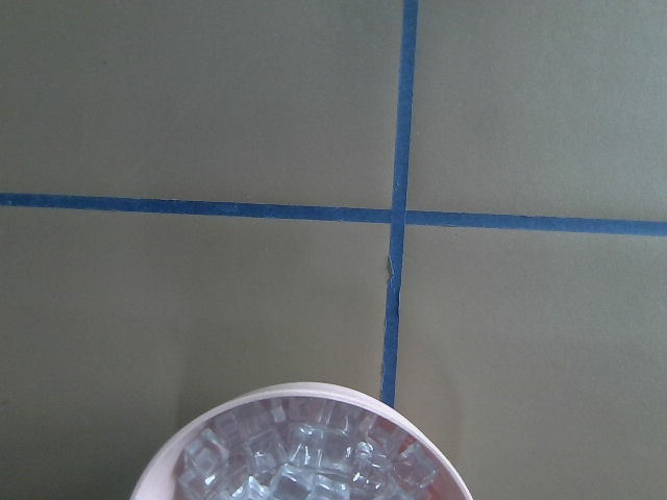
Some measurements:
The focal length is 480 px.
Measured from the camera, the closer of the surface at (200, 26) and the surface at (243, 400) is the surface at (243, 400).
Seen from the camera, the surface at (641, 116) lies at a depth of 331 millimeters.
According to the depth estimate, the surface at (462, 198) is 340 millimeters from the camera.
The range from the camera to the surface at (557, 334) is 341 millimeters.
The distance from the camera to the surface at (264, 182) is 349 millimeters.
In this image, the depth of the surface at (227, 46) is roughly 346 millimeters.
